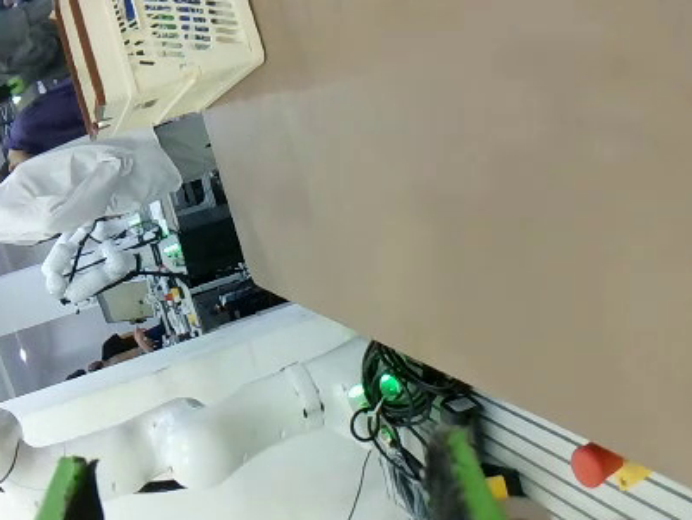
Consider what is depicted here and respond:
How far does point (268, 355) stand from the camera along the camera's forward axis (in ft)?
6.450

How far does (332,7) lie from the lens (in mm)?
522

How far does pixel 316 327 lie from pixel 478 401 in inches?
50.35

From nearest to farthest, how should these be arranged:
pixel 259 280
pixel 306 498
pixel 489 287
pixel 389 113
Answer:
pixel 489 287 < pixel 389 113 < pixel 259 280 < pixel 306 498

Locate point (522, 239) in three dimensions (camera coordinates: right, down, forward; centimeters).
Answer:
(11.6, -1.4, 39.6)

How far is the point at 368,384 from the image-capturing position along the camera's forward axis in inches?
37.27

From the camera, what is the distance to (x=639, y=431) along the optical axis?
13.20 inches

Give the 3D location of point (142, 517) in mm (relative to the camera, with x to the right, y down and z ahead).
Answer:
(-489, 633, 1369)

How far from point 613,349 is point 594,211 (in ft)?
0.270

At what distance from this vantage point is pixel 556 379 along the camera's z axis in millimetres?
400

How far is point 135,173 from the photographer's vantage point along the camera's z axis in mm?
1802

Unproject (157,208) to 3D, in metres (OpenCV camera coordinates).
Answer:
(-0.936, -0.265, 2.989)

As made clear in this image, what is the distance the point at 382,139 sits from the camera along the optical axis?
527mm

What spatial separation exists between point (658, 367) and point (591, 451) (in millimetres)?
162

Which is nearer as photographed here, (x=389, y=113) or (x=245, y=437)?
(x=389, y=113)

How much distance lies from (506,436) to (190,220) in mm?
2291

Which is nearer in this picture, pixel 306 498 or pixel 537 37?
pixel 537 37

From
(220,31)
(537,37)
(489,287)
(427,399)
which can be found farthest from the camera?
(427,399)

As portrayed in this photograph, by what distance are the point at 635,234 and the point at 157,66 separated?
20.67 inches

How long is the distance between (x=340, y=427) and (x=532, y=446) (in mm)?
373

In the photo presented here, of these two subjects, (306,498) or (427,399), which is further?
(306,498)

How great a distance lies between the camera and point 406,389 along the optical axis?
0.901m

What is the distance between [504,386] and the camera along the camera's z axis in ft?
1.521
